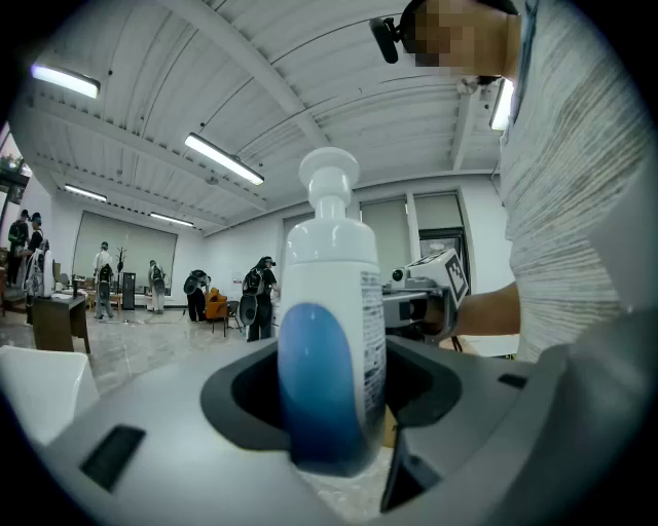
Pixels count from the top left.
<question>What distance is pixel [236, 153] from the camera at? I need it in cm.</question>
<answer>156</answer>
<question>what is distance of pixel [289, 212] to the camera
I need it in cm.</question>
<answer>330</answer>
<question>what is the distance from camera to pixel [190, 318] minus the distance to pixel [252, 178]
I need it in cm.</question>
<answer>98</answer>
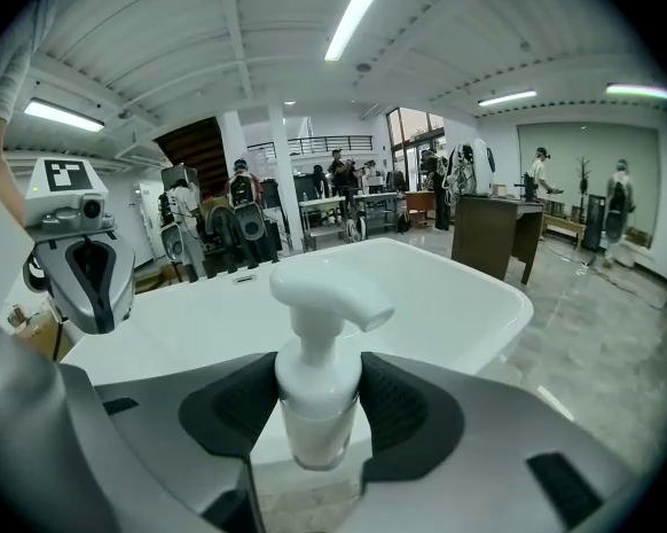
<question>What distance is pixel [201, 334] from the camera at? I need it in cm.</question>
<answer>67</answer>
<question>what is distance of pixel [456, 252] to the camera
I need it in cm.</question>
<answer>120</answer>
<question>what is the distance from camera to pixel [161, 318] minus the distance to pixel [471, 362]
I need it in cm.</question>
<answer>19</answer>
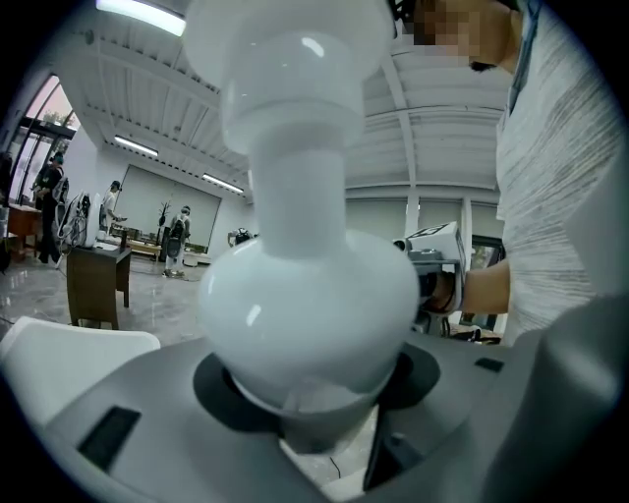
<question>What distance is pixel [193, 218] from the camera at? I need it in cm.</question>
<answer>419</answer>
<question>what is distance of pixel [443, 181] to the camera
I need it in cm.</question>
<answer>189</answer>
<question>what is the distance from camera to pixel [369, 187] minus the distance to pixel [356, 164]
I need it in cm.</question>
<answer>46</answer>
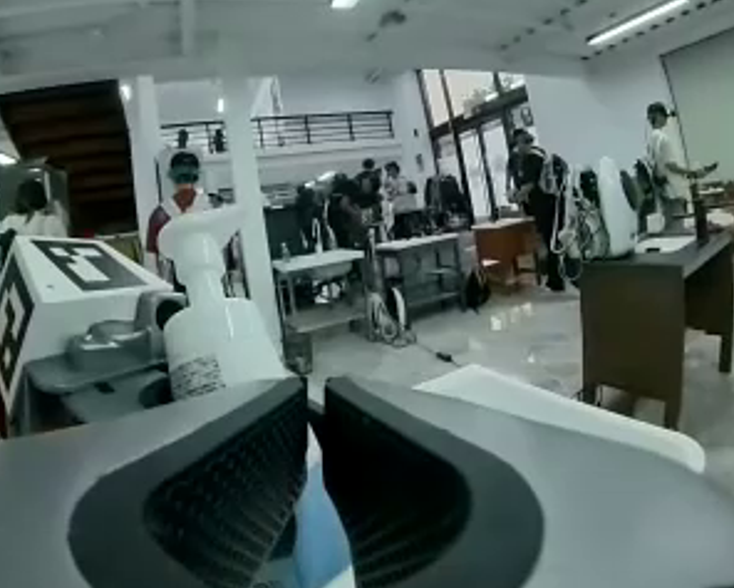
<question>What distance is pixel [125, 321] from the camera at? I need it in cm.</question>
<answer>17</answer>
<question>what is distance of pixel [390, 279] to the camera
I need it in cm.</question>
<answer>354</answer>
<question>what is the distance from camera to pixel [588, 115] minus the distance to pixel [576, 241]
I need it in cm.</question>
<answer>280</answer>
